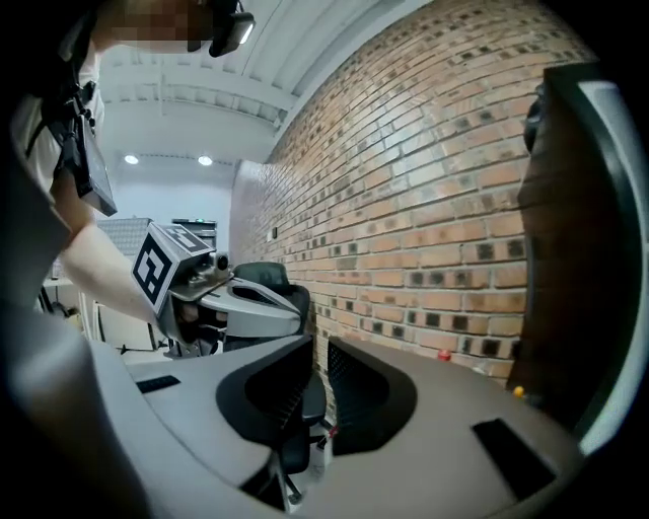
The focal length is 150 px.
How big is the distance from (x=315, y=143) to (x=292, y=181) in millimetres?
343

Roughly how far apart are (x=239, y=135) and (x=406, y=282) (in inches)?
87.83

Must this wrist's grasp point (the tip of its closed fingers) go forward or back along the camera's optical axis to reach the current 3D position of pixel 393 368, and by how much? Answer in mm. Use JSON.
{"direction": "back", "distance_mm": 49}

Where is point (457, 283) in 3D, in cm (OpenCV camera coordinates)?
(34.3, 6.4, 31.3)

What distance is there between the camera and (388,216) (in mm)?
488

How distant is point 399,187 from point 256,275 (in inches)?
30.53

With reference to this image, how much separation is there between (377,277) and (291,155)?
1.199 m

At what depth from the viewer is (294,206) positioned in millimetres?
1059

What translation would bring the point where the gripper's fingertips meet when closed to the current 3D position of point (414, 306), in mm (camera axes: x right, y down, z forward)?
(280, 91, 300)

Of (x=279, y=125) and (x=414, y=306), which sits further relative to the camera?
(x=279, y=125)

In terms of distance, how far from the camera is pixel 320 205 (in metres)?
0.801

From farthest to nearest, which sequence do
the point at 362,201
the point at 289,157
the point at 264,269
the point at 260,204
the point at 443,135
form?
1. the point at 260,204
2. the point at 289,157
3. the point at 264,269
4. the point at 362,201
5. the point at 443,135

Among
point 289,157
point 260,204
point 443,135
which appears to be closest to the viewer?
point 443,135

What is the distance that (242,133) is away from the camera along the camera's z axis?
4.643 feet

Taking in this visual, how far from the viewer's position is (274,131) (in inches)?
59.82

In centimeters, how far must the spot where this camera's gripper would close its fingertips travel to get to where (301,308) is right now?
70.4

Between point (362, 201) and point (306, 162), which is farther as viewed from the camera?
point (306, 162)

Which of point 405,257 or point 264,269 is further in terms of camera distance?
point 264,269

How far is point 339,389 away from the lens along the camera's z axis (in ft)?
0.275

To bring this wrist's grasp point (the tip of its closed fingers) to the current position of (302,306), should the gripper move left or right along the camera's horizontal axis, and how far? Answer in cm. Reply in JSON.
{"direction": "left", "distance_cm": 9.5}

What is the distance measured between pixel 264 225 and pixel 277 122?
1246 mm

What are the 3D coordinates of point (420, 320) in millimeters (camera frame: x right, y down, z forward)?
(286, 183, 387)

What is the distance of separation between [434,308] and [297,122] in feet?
5.272

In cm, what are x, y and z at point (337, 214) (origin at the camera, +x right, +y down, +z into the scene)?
(6.9, -20.3, 69.5)

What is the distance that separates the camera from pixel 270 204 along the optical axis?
1524 millimetres

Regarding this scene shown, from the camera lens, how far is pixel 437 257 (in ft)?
1.185

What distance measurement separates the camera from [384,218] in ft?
1.641
